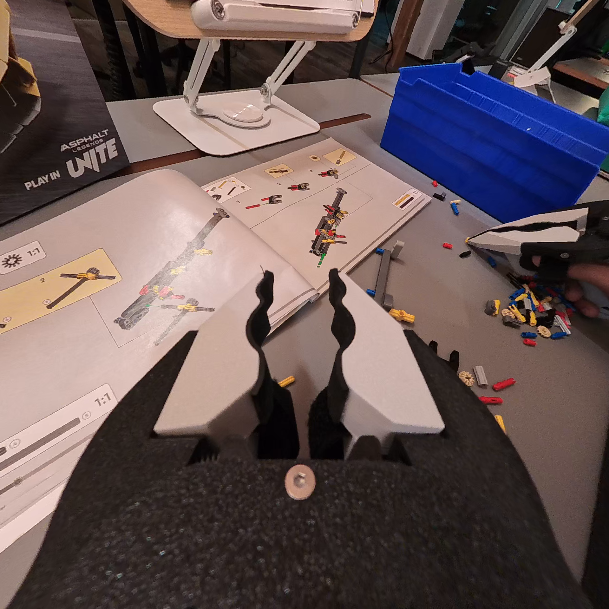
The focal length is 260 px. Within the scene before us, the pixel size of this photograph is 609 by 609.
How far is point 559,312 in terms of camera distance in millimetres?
282

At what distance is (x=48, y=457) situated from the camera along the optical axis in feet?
0.470

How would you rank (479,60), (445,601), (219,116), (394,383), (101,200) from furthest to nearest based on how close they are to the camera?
(479,60)
(219,116)
(101,200)
(394,383)
(445,601)

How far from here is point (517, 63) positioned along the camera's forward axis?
4.987 meters

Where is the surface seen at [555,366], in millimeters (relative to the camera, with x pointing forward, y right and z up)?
(243, 239, -59)

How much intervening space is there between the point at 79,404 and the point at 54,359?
1.52 inches

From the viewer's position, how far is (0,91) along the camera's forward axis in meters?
0.185

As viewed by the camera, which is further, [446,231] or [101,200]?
[446,231]

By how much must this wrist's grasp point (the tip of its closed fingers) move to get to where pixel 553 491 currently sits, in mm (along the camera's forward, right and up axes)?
(28, 176, -147)

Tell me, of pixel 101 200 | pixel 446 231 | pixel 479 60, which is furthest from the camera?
pixel 479 60

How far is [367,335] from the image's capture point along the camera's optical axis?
0.092 metres

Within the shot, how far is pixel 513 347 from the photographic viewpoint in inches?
9.77

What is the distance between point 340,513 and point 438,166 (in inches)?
18.67

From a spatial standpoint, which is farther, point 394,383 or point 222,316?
point 222,316

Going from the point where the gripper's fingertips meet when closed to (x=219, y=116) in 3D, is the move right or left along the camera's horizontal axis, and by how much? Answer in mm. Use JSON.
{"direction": "left", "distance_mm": 129}

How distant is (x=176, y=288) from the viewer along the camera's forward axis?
0.211m

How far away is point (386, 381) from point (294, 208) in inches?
10.47

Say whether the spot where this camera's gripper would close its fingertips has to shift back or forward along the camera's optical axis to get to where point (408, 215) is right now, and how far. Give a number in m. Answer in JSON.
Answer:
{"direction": "forward", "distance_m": 0.186}

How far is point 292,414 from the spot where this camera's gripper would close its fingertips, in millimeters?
96

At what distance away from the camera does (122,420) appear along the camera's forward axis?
0.064 metres

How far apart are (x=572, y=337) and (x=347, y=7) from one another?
46.5 cm

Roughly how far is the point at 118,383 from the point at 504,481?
20.3 cm

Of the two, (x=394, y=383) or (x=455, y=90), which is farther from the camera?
(x=455, y=90)

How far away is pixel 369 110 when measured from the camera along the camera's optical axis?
1.760ft

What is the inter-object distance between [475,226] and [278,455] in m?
0.381

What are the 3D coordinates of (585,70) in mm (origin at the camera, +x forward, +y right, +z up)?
(1805, 1984, 1650)

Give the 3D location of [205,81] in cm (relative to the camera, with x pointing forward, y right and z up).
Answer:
(188.3, -73.0, 164.4)
